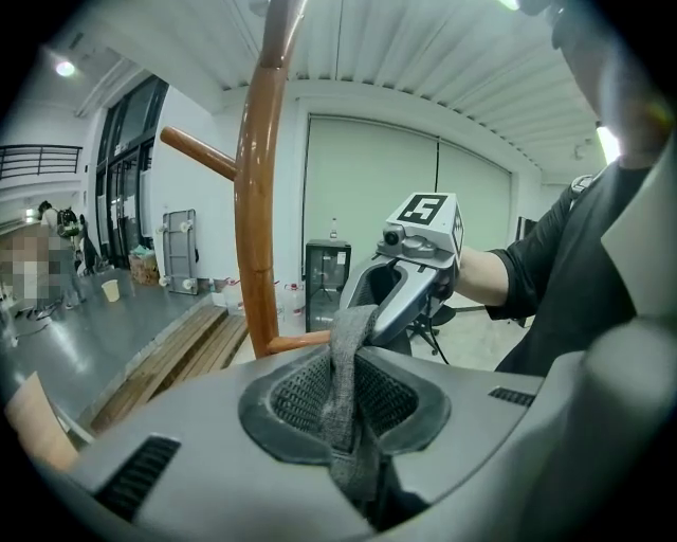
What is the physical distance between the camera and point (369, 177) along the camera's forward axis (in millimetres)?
1791

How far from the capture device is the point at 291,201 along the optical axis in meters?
1.686

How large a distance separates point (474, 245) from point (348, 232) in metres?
2.063

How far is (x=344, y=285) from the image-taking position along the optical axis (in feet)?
4.619

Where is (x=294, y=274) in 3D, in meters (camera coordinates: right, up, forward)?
(-0.545, -0.068, 1.910)

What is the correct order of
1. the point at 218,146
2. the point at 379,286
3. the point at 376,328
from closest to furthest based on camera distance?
the point at 376,328, the point at 379,286, the point at 218,146

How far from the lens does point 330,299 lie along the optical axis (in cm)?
144.9

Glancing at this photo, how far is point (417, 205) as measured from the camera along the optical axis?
0.189 metres

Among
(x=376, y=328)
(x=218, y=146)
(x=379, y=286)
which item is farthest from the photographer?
(x=218, y=146)

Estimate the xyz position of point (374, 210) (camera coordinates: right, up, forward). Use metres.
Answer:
(0.449, 0.743, 1.912)

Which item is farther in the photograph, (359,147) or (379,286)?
(359,147)

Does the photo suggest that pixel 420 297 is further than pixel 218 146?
No

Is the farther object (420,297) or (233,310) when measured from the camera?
(233,310)

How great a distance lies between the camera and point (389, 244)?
7.67 inches

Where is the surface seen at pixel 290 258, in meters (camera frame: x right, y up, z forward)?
(-0.585, 0.125, 1.866)

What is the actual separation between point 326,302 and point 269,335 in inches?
52.26

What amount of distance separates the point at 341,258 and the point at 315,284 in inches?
12.69

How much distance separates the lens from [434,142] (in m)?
1.651

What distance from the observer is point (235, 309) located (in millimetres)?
1804

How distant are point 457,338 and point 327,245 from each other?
6.576 feet

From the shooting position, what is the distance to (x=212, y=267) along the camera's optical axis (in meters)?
1.788

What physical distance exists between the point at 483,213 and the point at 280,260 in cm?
313.2

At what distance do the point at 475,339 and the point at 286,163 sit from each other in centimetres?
323.8
